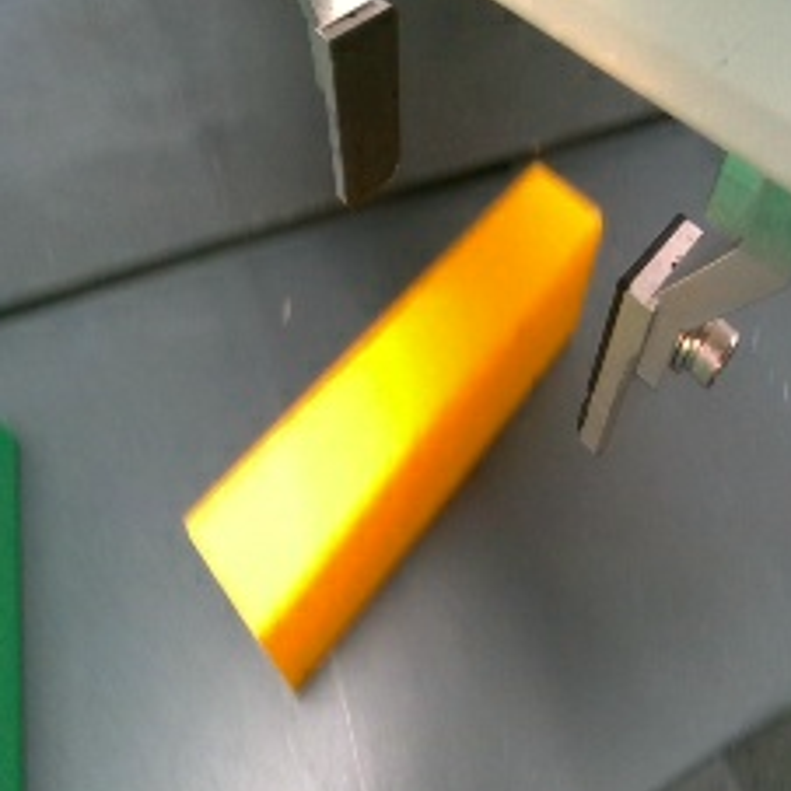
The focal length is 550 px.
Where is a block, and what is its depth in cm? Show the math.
Location: (313, 519)
Opposite edges: (235, 608), (601, 221)
Size in pixels = √((601 − 235)² + (608 − 221)²) = 533 px
Actual size ≈ 14.9 cm
Depth = focal length × actual size / size in pixels = 550 × 14.9 / 533 = 15.4 cm
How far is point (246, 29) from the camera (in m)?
0.229
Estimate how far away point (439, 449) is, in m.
0.166
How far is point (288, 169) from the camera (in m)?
0.243
